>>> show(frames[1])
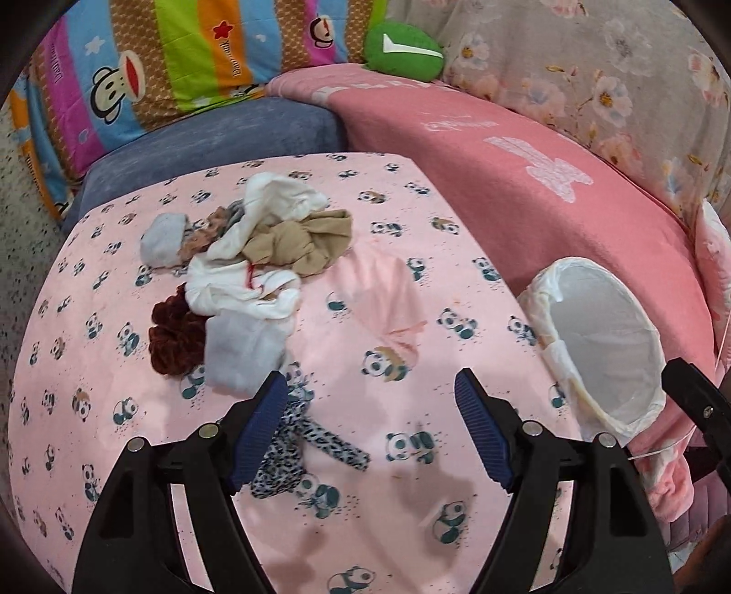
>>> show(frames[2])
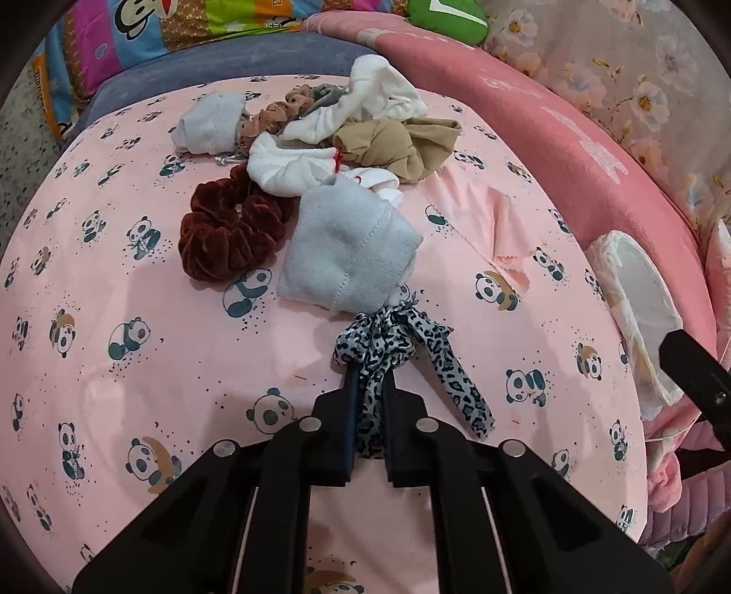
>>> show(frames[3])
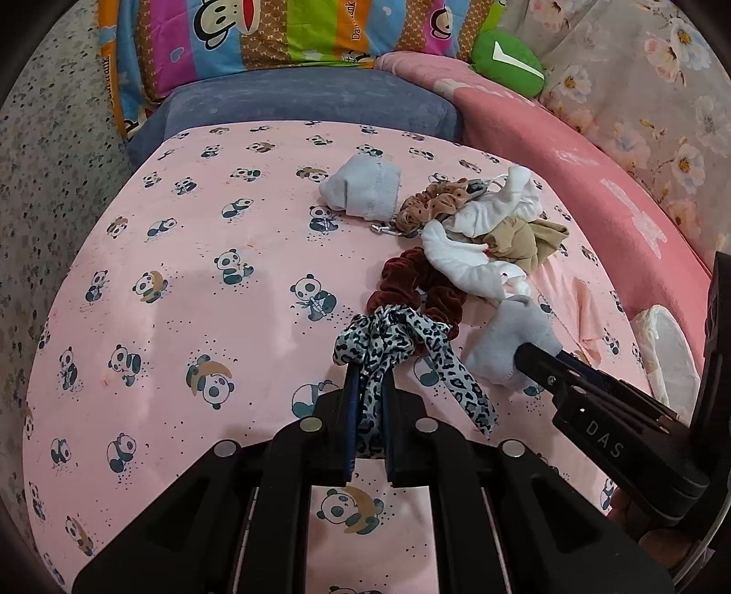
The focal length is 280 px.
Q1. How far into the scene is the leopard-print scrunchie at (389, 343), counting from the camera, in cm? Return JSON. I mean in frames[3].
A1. {"result_cm": 12.0}

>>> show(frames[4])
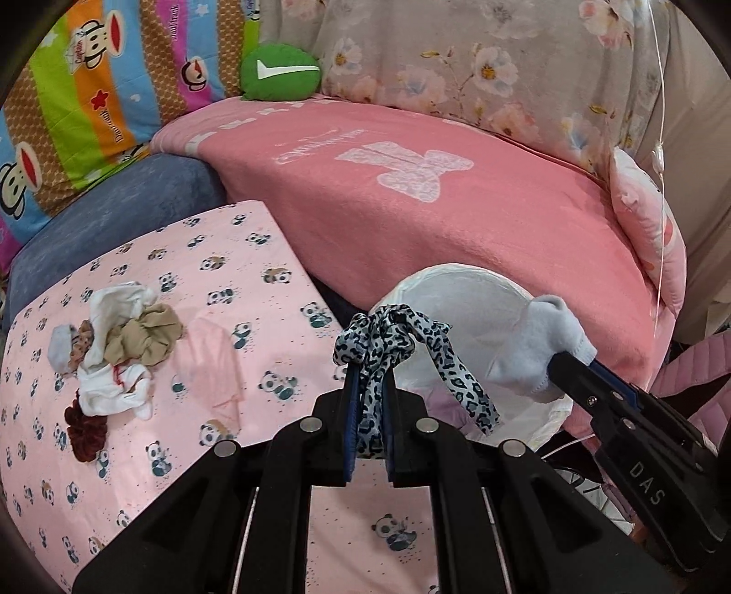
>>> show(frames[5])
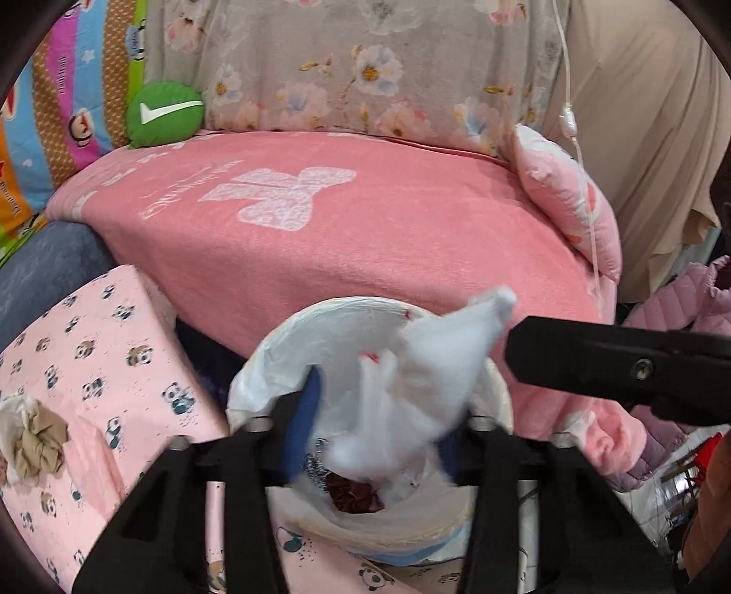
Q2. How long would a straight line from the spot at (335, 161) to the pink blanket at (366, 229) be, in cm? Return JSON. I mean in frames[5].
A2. {"result_cm": 30.5}

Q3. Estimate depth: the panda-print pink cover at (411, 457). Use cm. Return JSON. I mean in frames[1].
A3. {"result_cm": 17.0}

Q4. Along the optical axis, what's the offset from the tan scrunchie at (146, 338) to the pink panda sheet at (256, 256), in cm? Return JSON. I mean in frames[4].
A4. {"result_cm": 13.5}

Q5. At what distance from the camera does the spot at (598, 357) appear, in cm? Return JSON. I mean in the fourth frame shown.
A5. {"result_cm": 32.3}

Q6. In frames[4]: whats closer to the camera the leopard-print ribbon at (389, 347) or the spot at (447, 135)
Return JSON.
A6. {"result": "leopard-print ribbon at (389, 347)"}

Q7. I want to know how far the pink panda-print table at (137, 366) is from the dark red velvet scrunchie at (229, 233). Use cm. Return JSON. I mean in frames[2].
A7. {"result_cm": 8.7}

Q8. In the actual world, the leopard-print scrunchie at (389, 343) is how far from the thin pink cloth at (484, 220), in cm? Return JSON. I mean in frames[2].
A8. {"result_cm": 14.5}

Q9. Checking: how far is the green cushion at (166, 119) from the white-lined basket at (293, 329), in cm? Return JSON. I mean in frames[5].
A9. {"result_cm": 108.4}

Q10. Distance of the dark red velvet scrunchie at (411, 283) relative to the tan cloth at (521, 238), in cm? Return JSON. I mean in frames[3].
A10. {"result_cm": 12.3}

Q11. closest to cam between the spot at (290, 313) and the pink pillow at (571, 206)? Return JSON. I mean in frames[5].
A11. {"result": "spot at (290, 313)"}

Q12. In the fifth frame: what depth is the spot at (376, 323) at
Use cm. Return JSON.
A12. {"result_cm": 31.9}

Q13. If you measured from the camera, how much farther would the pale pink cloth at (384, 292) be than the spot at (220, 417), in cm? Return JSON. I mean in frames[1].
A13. {"result_cm": 8.3}

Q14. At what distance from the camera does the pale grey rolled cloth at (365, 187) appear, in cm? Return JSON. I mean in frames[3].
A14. {"result_cm": 21.7}

